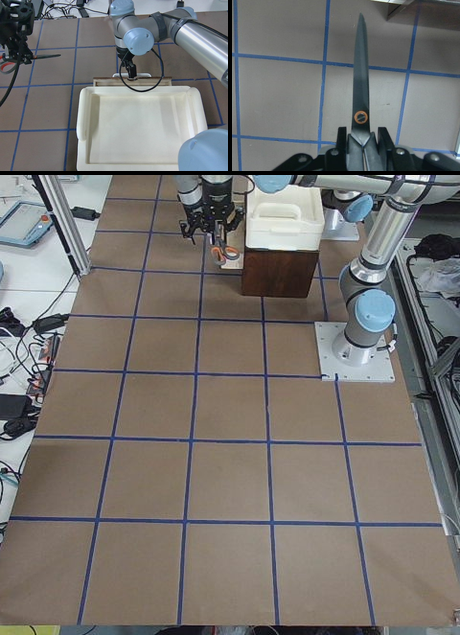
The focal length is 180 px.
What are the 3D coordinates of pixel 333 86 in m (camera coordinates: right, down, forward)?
(-0.034, 0.003, 0.503)

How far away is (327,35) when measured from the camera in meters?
0.483

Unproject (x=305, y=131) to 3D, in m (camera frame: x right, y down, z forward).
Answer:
(-0.118, 0.134, 0.519)

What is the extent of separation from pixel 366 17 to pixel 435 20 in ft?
0.561

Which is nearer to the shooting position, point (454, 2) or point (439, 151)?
point (454, 2)

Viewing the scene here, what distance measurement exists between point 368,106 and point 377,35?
37.7 cm

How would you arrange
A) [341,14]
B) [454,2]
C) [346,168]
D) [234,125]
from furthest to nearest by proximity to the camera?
[234,125], [341,14], [454,2], [346,168]

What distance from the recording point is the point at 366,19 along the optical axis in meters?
0.479

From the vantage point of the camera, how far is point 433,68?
0.503 m

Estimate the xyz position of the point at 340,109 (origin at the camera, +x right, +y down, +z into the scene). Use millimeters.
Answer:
(-15, 69, 512)

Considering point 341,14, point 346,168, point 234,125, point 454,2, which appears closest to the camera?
point 346,168

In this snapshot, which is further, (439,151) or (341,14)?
(439,151)

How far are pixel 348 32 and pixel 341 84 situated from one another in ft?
0.469

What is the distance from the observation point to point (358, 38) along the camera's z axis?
15.3 centimetres

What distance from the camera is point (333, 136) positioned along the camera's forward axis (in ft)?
1.717

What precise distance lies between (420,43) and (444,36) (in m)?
0.068

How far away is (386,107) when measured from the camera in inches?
20.29

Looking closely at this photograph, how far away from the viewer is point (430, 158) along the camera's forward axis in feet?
0.343

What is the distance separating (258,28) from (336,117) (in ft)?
1.055

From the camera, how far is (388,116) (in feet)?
1.704

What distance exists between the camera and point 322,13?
0.475 meters

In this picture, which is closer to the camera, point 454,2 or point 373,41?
point 454,2

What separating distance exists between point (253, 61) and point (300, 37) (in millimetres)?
144
